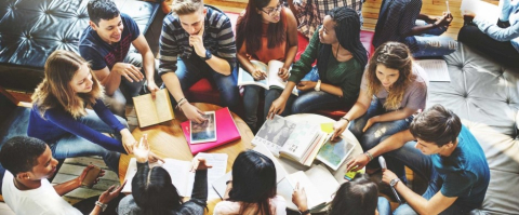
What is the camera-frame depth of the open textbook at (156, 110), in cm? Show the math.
Edge pixels: (135, 112), (171, 102)
Physical size parallel to the image plane ≈ 22.4 cm
Size in pixels = sqrt((171 - 135)^2 + (112 - 102)^2) = 37 px
Focal length ≈ 410 px
Depth = focal length * physical size / size in pixels = 410 * 22.4 / 37 = 248.2 cm
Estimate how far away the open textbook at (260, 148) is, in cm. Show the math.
Edge pixels: (221, 198), (273, 154)
Physical size parallel to the image plane ≈ 36.2 cm
Size in pixels = sqrt((273 - 221)^2 + (198 - 154)^2) = 68 px
Depth = focal length * physical size / size in pixels = 410 * 36.2 / 68 = 218.3 cm
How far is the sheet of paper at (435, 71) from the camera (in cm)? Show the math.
Edge pixels: (416, 62), (446, 62)
Physical size parallel to the image plane ≈ 21.7 cm
Size in pixels = 446 - 416 = 30 px
Depth = focal length * physical size / size in pixels = 410 * 21.7 / 30 = 296.6 cm
